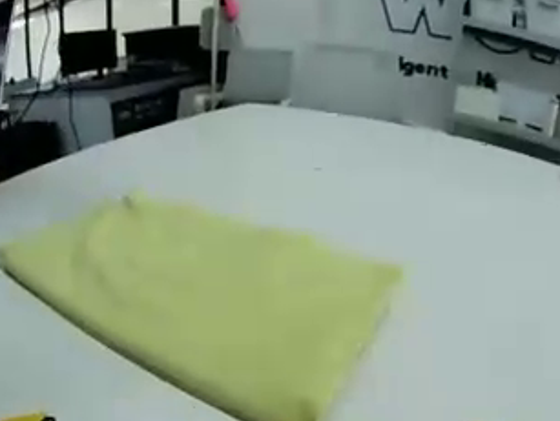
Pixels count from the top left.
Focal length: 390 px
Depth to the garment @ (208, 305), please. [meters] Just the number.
0.30

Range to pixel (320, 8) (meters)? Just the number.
2.45

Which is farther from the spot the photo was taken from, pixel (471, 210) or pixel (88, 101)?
pixel (88, 101)

